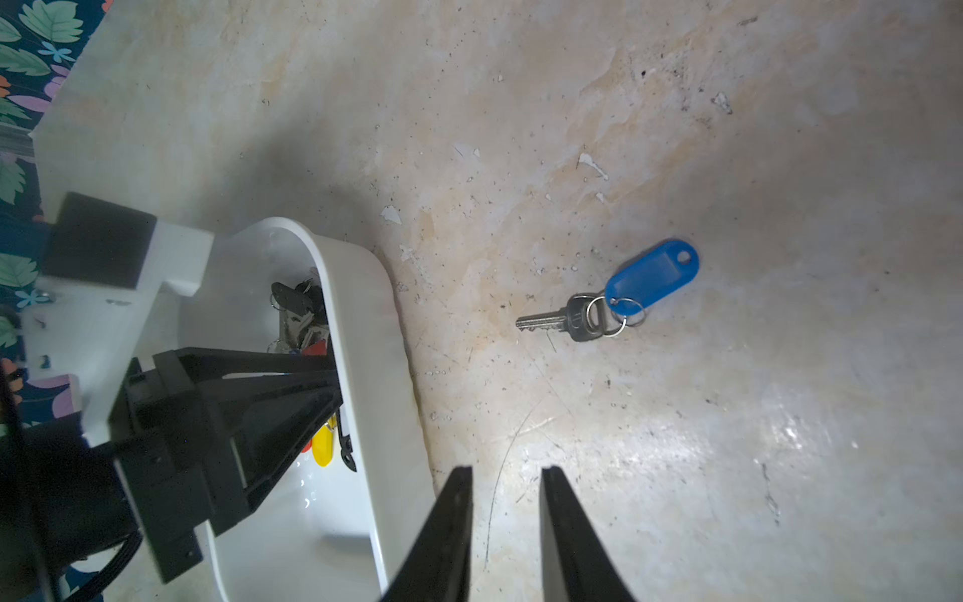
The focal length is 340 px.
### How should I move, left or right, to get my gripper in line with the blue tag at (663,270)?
Right

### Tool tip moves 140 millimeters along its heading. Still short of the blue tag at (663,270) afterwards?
No

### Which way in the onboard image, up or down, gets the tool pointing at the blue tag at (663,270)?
Up

